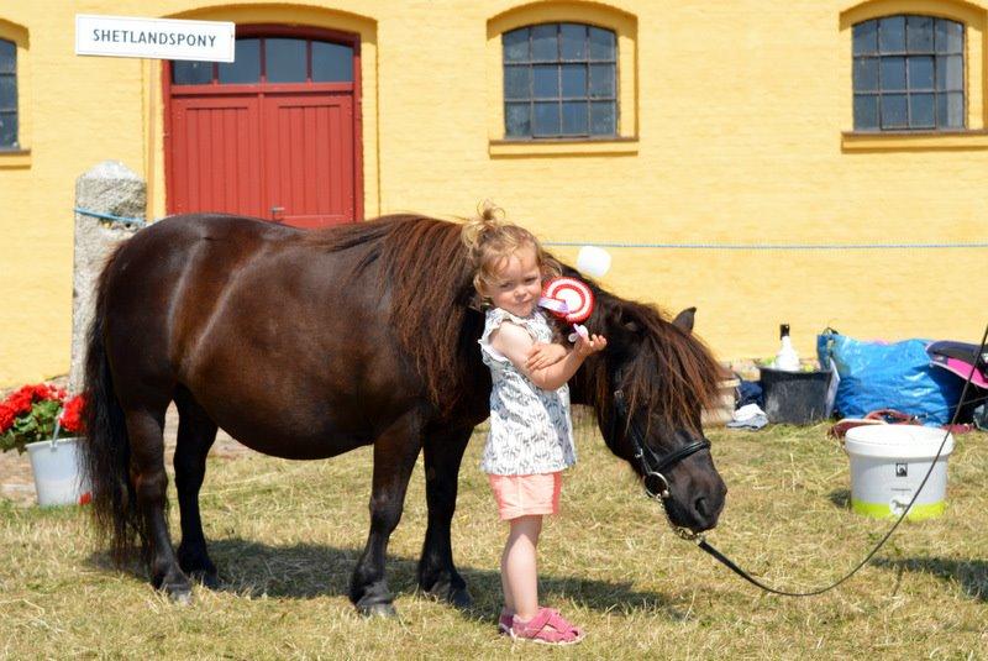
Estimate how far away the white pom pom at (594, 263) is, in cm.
414.5
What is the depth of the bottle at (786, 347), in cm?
923.4
